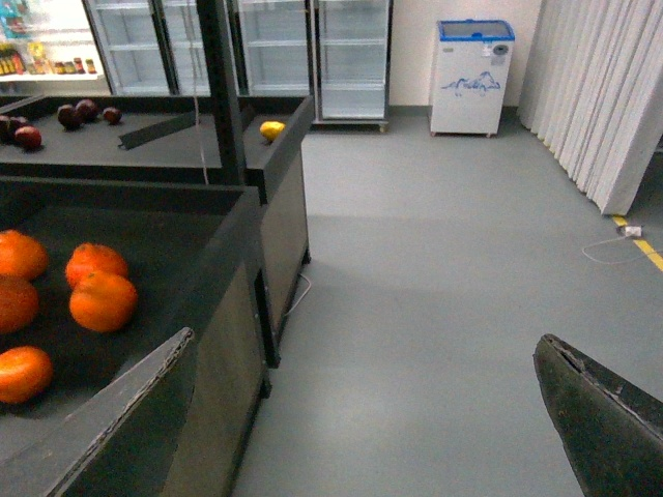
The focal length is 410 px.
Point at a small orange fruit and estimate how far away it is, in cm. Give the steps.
Location: (26, 367)
Opposite edges: (26, 346), (26, 400)
Apparent size = 400 − 346 = 54 px
True size ≈ 6.9 cm
Distance from the camera = focal length × true size ÷ apparent size = 410 × 6.9 ÷ 54 = 52.4 cm
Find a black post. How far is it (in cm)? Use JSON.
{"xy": [212, 16], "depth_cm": 76.9}
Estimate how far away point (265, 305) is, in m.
1.129
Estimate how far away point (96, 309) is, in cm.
60.9
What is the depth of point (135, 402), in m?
0.073
